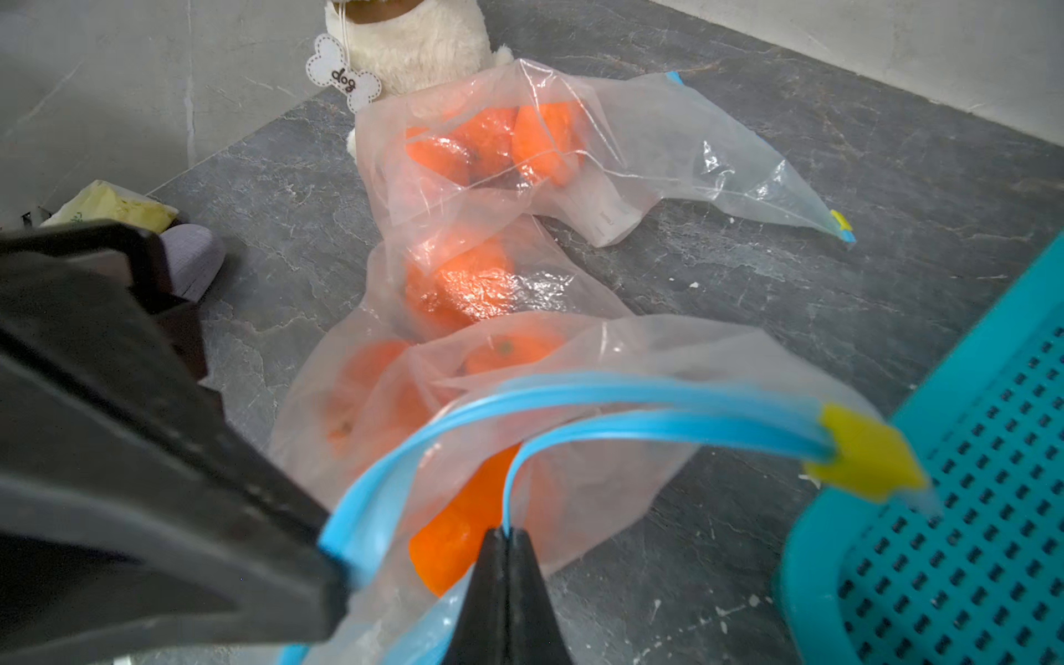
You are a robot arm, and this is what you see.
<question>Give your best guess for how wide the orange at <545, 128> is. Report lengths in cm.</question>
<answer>5.6 centimetres, roughly.</answer>
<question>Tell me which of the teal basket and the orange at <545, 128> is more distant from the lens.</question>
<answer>The orange, it's more distant.</answer>
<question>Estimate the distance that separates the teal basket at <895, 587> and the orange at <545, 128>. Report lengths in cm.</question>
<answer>Looks like 33.2 centimetres.</answer>
